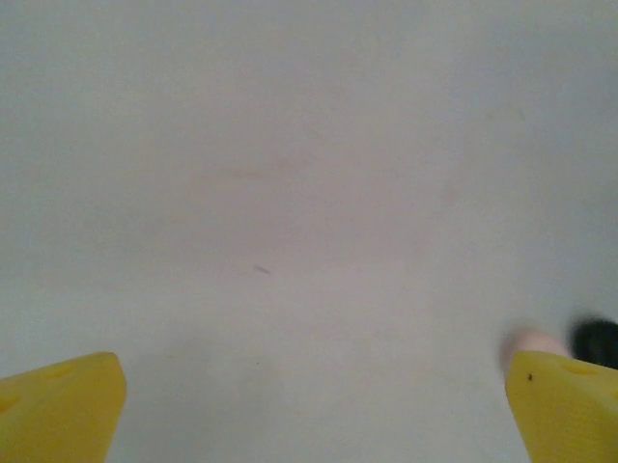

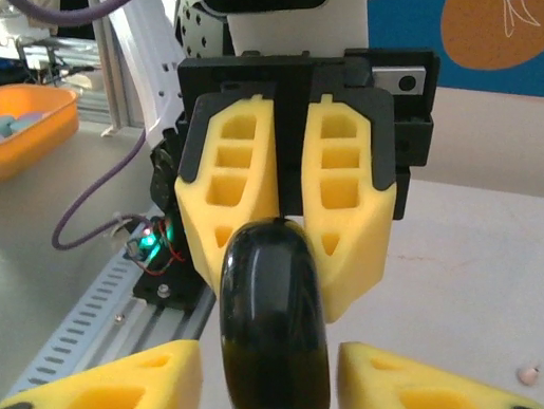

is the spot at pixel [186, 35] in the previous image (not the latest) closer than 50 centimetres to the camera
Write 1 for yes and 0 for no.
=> 1
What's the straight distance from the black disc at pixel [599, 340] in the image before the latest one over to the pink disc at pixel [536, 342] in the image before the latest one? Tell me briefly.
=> 4.5 centimetres
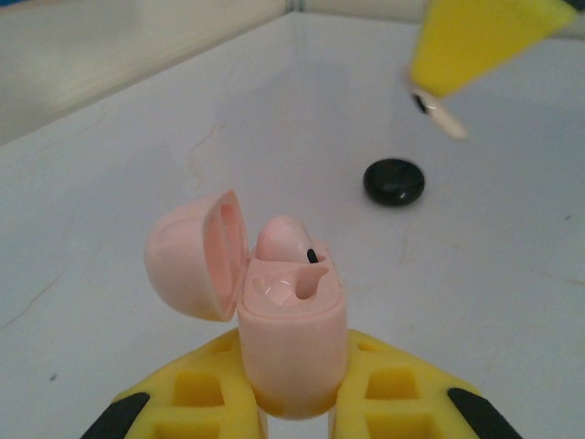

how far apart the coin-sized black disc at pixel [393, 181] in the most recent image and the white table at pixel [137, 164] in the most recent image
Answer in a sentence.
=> My estimate is 26.1 centimetres.
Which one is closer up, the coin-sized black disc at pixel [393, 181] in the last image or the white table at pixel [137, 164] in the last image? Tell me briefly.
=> The coin-sized black disc, I think.
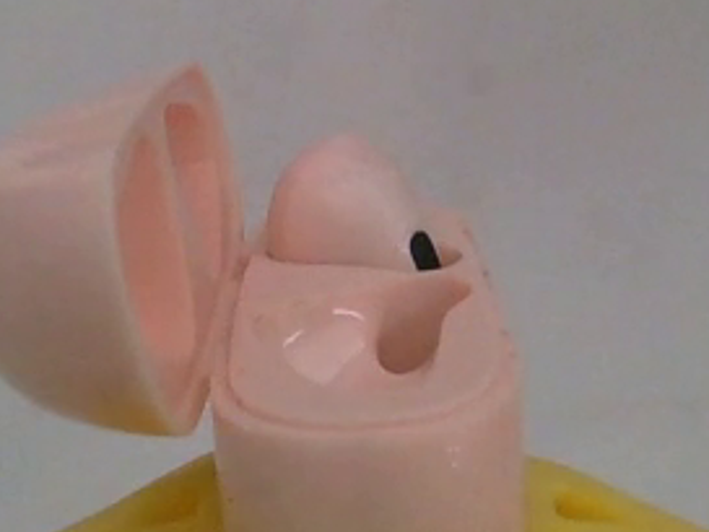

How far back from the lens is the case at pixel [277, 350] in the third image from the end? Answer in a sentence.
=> It's 7.3 centimetres away.
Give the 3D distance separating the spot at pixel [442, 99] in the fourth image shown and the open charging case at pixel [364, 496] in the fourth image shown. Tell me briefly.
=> 29.9 centimetres
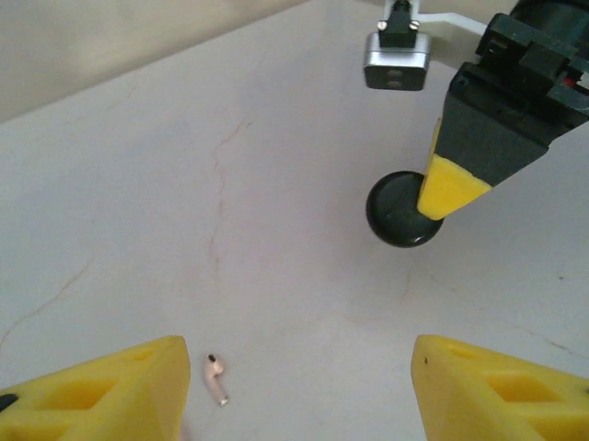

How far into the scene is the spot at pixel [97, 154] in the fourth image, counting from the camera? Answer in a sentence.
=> The camera is 6.9 centimetres from the spot at pixel [97, 154] in the fourth image.
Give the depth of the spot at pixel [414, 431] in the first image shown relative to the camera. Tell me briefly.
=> Looks like 23.9 centimetres.
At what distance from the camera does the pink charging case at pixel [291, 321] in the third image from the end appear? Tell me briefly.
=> 5.8 centimetres.
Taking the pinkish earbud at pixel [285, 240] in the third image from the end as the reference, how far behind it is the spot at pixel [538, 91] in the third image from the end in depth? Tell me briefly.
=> Estimated 31.3 centimetres.
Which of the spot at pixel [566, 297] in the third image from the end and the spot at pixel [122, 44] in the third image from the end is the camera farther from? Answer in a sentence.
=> The spot at pixel [122, 44] in the third image from the end is more distant.
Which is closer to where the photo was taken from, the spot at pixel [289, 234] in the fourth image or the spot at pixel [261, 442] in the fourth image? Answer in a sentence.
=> Pretty sure it's the spot at pixel [261, 442] in the fourth image.
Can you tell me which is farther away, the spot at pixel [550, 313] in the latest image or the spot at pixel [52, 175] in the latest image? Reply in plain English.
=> The spot at pixel [52, 175] in the latest image, I'd say.
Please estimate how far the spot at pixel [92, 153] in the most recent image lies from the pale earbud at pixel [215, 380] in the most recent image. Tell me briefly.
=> Somewhere around 29.3 centimetres.
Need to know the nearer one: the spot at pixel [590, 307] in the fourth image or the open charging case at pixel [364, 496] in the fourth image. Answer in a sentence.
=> It's the open charging case at pixel [364, 496] in the fourth image.
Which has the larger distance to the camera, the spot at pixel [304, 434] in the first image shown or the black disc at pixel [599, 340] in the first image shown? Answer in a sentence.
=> The black disc at pixel [599, 340] in the first image shown is farther.
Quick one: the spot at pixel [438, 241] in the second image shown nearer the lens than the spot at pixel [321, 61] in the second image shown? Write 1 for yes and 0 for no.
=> 0
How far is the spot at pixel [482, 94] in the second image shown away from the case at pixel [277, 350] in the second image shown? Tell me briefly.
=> roughly 67.3 centimetres
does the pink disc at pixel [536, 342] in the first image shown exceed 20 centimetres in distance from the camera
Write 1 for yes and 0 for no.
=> 1
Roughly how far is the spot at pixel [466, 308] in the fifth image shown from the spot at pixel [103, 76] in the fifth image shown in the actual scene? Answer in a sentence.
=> The distance is about 54.8 centimetres.
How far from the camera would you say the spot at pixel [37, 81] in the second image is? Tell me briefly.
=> Around 106.0 centimetres.
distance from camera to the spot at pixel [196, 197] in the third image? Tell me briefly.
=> Estimated at 32.5 centimetres.
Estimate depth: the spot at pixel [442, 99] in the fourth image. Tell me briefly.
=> Approximately 35.1 centimetres.
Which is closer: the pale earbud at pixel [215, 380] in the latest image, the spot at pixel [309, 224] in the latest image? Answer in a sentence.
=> It's the pale earbud at pixel [215, 380] in the latest image.
